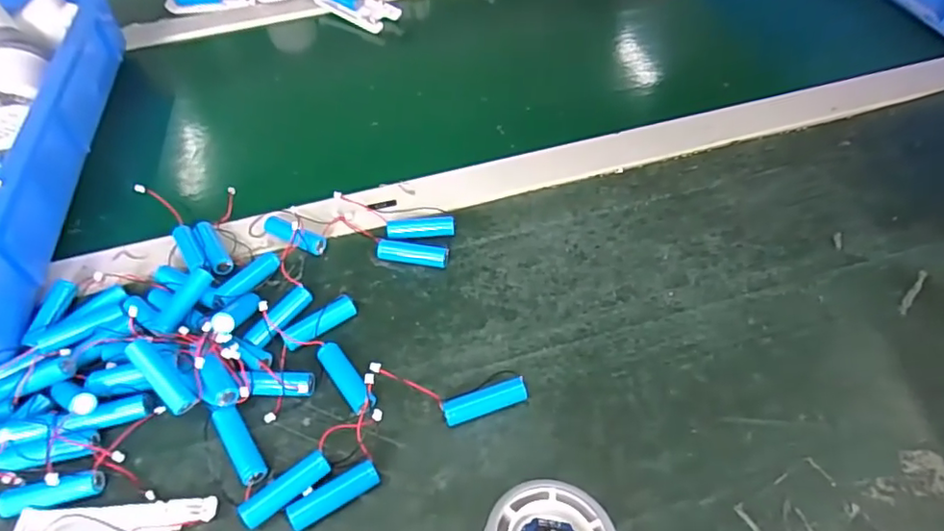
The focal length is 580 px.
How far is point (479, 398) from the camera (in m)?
0.341
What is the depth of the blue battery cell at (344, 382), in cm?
36.1
